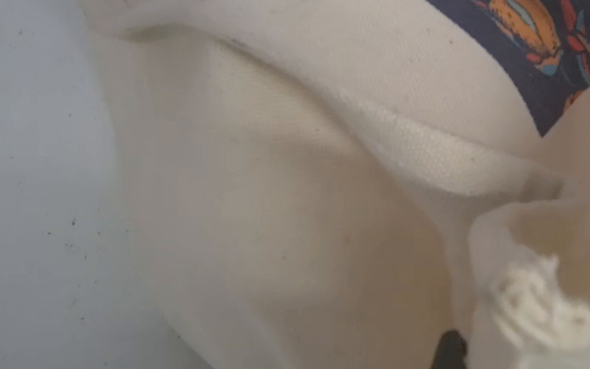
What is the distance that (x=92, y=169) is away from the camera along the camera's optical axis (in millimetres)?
225

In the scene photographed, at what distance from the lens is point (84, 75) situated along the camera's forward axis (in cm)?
23.8

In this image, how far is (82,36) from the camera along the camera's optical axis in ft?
0.80

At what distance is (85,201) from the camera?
22.0 cm

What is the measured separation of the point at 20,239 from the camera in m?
0.21

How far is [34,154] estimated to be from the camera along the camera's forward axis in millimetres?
220

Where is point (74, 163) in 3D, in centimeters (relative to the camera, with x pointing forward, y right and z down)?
(22.3, -8.4, -1.0)

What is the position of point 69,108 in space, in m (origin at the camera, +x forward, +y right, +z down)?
(0.230, -0.090, -0.031)

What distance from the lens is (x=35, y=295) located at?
0.20 m

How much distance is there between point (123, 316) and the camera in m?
0.21

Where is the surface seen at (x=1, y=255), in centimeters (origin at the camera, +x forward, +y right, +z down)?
(20.6, -9.9, 2.1)

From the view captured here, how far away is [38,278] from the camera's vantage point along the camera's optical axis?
0.21m
